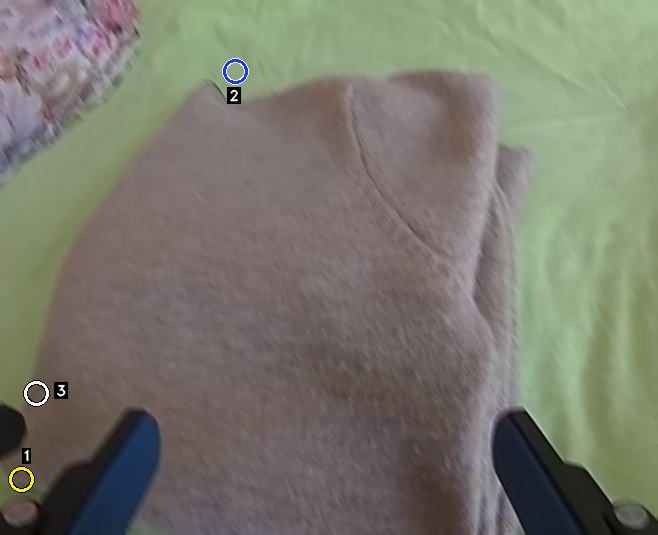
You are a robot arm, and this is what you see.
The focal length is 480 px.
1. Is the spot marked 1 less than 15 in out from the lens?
Yes.
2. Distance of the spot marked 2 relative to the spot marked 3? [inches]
Approx. 14.3 in.
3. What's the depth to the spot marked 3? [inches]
Approx. 7.9 in.
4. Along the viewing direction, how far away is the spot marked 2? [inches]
Approx. 18.0 in.
